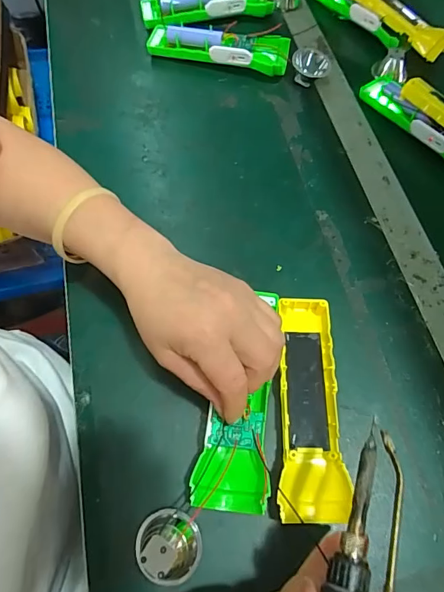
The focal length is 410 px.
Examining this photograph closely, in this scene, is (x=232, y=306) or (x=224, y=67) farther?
(x=224, y=67)

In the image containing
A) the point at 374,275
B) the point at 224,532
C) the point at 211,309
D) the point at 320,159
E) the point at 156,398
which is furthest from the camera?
the point at 320,159

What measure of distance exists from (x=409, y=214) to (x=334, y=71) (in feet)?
0.699

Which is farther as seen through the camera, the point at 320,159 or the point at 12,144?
the point at 320,159

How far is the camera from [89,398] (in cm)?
33.0

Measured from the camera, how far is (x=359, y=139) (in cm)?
43.4

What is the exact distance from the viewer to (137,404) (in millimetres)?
325

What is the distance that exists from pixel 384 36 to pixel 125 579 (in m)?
0.611

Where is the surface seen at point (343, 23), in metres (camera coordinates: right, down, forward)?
(0.167, -0.376, 0.538)

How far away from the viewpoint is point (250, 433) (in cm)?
29.2

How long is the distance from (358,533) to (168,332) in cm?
14.7

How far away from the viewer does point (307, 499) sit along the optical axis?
29.5 cm

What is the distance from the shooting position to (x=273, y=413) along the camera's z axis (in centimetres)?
32.0

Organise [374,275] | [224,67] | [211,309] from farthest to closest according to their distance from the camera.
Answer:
[224,67]
[374,275]
[211,309]

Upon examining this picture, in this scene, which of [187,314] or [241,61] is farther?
[241,61]

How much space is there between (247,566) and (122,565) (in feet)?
0.277

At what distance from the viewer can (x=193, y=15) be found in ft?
1.620

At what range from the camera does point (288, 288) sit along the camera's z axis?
0.364 metres

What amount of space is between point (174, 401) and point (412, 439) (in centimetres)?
18.8

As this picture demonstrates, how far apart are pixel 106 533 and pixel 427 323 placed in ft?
0.986

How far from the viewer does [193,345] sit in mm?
246

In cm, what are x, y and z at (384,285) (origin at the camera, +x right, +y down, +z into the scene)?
(14.9, -1.0, 36.5)

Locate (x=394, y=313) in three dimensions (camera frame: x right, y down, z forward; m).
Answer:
(0.153, 0.015, 0.354)
